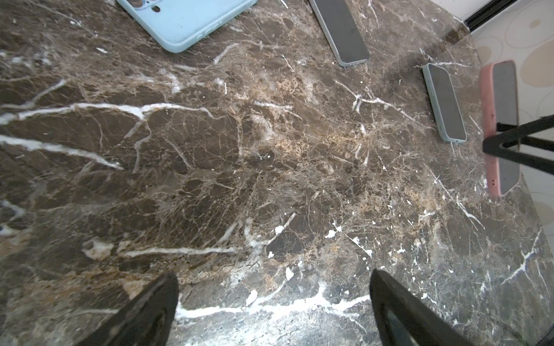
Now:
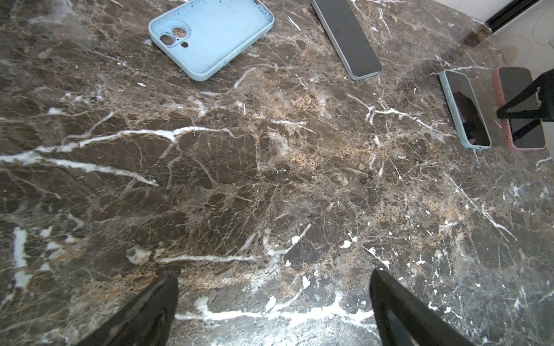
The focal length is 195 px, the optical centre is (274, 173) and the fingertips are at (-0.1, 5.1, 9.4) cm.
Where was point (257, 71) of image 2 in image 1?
[240, 47]
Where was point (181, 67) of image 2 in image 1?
[151, 34]
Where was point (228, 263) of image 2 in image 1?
[205, 255]
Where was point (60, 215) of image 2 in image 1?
out of view
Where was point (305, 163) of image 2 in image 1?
[290, 150]
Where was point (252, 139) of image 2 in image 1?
[233, 121]
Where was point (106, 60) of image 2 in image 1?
[54, 17]
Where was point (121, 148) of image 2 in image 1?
[75, 124]
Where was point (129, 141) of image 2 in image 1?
[86, 116]
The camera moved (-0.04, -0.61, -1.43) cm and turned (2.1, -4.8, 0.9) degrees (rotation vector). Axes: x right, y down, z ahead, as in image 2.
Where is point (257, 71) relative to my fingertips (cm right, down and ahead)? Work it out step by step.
Same point in image 1: (240, 47)
Lens distortion: small
Corrected for the turn = (240, 47) rotated by (-2.1, 4.8, -0.9) degrees = (255, 59)
Parallax in y = 59 − 71 = -12 px
Pixels from centre = 59 − 173 = -114 px
Depth = (focal length × move down − pixels from centre × move ahead) ÷ parallax = (195 × (-0.61) − (-114) × (-1.43)) ÷ (-12) = (-118.95 − 163.02) ÷ (-12) = -281.97 ÷ (-12) = 23.5 cm
Right of the camera ≈ -2.1 cm
Down from the camera ≈ -11.5 cm
Offset = (right, down, depth) − fingertips = (-2.1, -11.5, 23.5) − (-0.1, 5.1, 9.4) = (-2.0, -16.6, 14.1) cm
Between the fingers? no
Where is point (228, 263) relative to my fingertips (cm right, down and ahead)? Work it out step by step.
Same point in image 1: (205, 255)
Lens distortion: small
Corrected for the turn = (205, 255) rotated by (-2.1, 4.8, -0.9) degrees = (223, 262)
Parallax in x = 223 − 228 = -5 px, too small to triangulate
Estimated depth ≈ 17.6 cm
Right of the camera ≈ -4.2 cm
Down from the camera ≈ 7.6 cm
Offset = (right, down, depth) − fingertips = (-4.2, 7.6, 17.6) − (-0.1, 5.1, 9.4) = (-4.1, 2.5, 8.2) cm
Between the fingers? no
